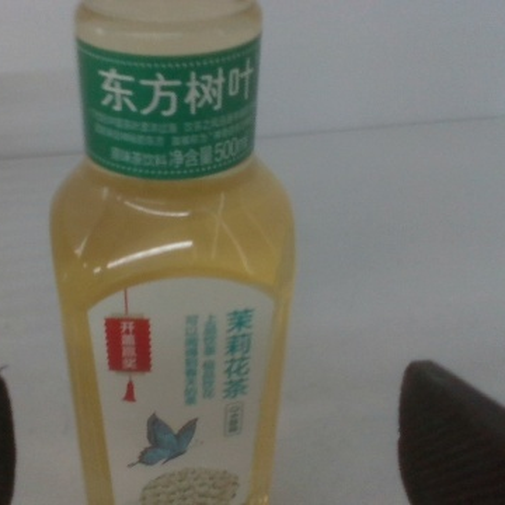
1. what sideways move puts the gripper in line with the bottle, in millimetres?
6 mm left.
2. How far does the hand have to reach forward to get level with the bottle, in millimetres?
~35 mm.
